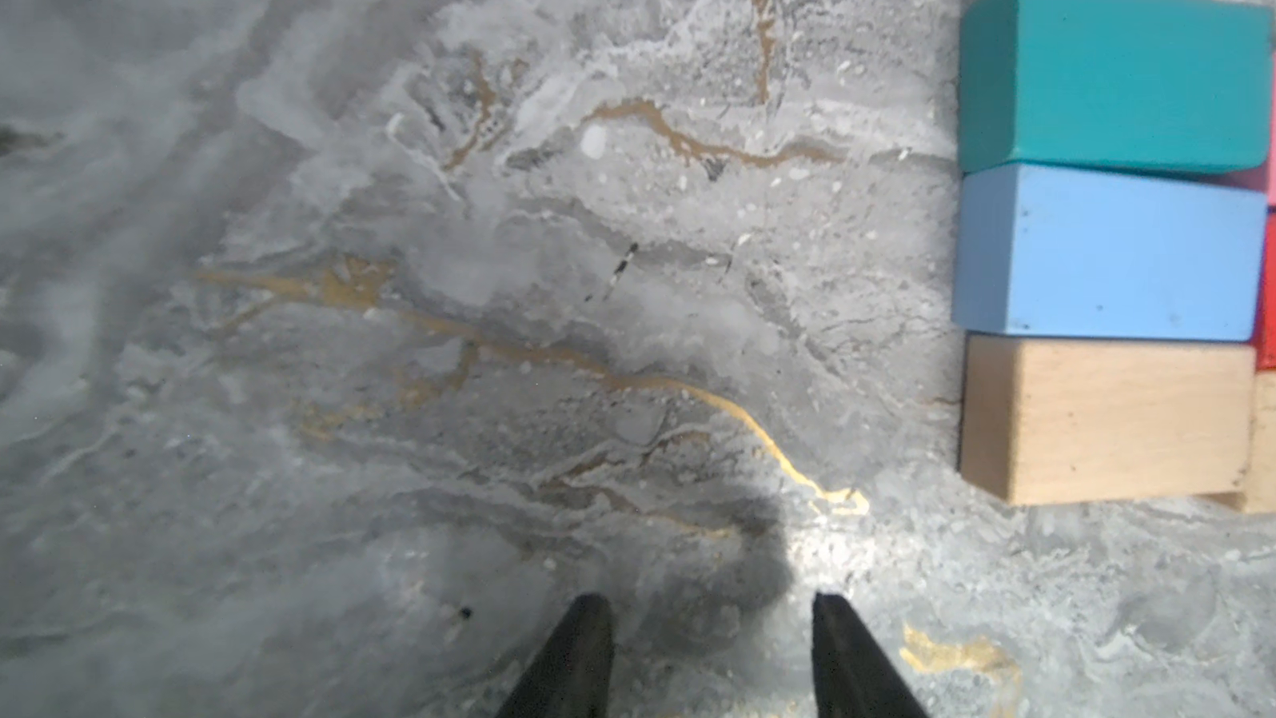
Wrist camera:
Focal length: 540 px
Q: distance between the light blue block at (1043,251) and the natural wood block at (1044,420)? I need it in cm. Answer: approximately 3 cm
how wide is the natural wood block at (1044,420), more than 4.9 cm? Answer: nope
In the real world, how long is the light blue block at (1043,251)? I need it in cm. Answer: approximately 6 cm
